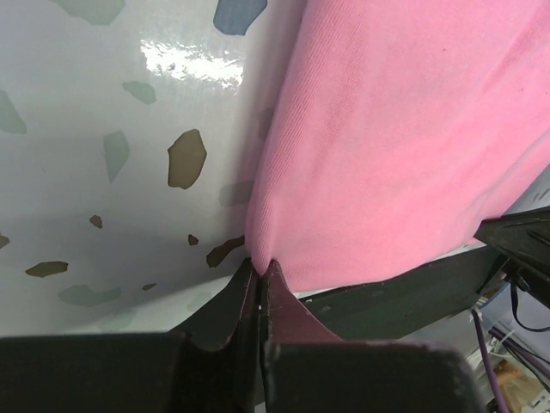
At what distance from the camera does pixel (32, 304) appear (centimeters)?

10.5cm

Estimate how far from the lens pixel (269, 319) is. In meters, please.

0.081m

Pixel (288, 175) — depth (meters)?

0.118m

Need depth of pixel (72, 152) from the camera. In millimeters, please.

85mm

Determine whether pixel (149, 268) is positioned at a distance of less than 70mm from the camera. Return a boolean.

false

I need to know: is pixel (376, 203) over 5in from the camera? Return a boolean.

true

